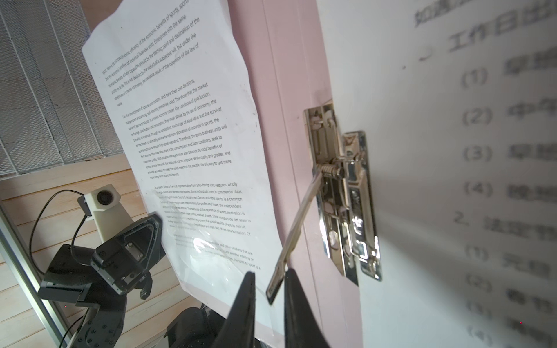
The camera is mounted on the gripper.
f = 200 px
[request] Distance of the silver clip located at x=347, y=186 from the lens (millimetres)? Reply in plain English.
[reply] The silver clip located at x=347, y=186 lies at roughly 94 millimetres from the camera.
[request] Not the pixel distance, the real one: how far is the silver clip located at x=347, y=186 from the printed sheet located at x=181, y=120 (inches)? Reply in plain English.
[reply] Measured point to point, the silver clip located at x=347, y=186 and the printed sheet located at x=181, y=120 are 5.6 inches apart.
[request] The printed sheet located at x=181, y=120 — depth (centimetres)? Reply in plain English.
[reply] Relative to the camera, the printed sheet located at x=181, y=120 sits at a depth of 16.7 centimetres.
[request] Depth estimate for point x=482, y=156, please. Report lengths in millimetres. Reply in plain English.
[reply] Relative to the camera, point x=482, y=156 sits at a depth of 56 millimetres.
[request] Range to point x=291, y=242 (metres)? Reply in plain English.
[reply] Relative to the camera, point x=291, y=242 sits at a depth of 0.102 metres.
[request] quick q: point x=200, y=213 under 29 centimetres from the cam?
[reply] Yes.
